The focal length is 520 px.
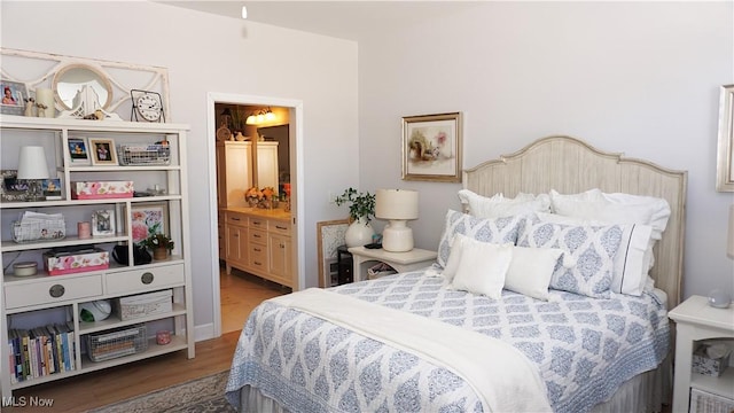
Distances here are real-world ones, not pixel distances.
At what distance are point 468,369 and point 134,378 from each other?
2.54 metres

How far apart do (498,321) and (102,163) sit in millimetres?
2653

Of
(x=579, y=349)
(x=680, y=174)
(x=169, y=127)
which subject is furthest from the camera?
(x=169, y=127)

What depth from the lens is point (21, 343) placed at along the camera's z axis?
3072 mm

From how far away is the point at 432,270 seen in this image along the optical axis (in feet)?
11.1

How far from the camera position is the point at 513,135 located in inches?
149

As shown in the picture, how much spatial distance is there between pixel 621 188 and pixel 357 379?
81.8 inches

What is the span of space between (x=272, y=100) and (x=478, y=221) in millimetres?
2149

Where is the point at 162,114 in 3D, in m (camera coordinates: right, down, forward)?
(-1.48, -0.67, 3.73)

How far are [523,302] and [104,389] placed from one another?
2.61 m

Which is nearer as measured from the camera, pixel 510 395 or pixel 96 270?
pixel 510 395

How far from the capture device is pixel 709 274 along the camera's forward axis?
2908 millimetres

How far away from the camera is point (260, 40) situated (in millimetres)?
4316

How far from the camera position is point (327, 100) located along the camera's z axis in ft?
15.8

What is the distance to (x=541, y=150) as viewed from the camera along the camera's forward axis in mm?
3510

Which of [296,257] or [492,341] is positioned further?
[296,257]

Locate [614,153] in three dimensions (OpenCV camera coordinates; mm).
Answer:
(1517, -327, 3180)

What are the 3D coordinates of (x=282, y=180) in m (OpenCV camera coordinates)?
(-1.04, -0.32, 6.38)

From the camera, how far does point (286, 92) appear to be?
451cm

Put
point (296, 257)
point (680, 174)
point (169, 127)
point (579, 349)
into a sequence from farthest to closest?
point (296, 257) → point (169, 127) → point (680, 174) → point (579, 349)

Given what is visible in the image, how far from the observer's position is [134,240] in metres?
3.76

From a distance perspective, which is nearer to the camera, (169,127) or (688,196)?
(688,196)

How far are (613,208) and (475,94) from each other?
148 centimetres
